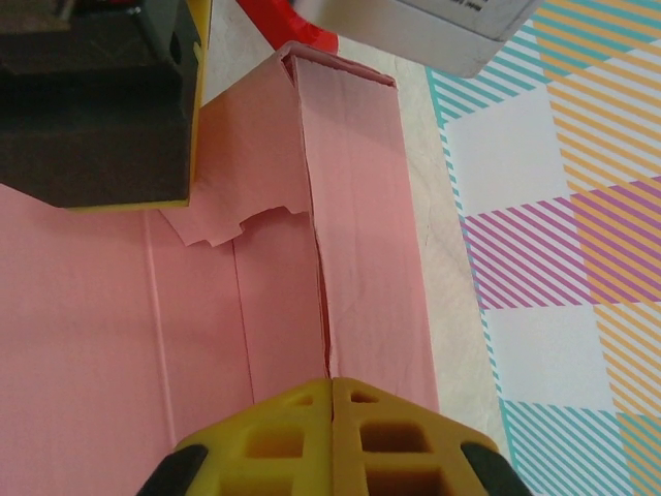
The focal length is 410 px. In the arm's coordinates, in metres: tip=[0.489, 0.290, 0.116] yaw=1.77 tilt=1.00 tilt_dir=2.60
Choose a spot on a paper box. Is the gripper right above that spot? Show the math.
Paper box: pixel (140, 336)
Where the gripper would land: (163, 378)
Error right in the picture ~ -0.010 m
Error up in the picture ~ 0.015 m
Picture right, in the arm's axes = (cos(yaw), sin(yaw)) = (cos(1.77), sin(1.77)) = (-0.198, 0.980)
Picture up, in the arm's axes = (-sin(yaw), cos(yaw)) = (-0.980, -0.198)
Move = error right * picture right + error up * picture up = -0.010 * (-0.198, 0.980) + 0.015 * (-0.980, -0.198) = (-0.013, -0.013) m
New position = tip + move = (0.489, 0.290) + (-0.013, -0.013) = (0.476, 0.277) m
Length of the move = sqrt((-0.013)**2 + (-0.013)**2) = 0.018 m
Lined up (within 0.02 m)? 0.018 < 0.02, so yes
